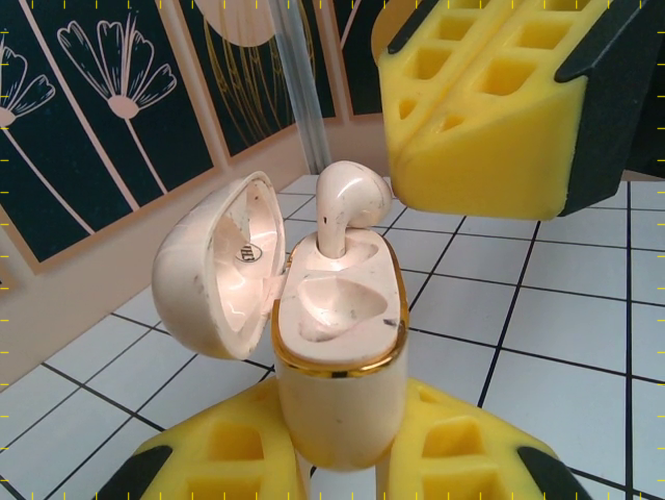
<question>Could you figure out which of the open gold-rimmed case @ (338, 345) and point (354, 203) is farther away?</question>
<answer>point (354, 203)</answer>
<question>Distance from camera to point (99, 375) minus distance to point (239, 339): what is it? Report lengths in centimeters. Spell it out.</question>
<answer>thirty-nine centimetres</answer>
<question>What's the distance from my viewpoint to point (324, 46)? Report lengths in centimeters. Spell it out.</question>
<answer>eighty-one centimetres</answer>
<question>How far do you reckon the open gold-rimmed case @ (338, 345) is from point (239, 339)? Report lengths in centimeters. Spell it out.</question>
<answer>two centimetres</answer>
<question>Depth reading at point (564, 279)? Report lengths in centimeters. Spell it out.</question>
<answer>forty-five centimetres</answer>
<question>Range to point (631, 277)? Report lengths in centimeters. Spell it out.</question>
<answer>forty-two centimetres</answer>
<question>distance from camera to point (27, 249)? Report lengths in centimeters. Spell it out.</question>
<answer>forty-nine centimetres</answer>
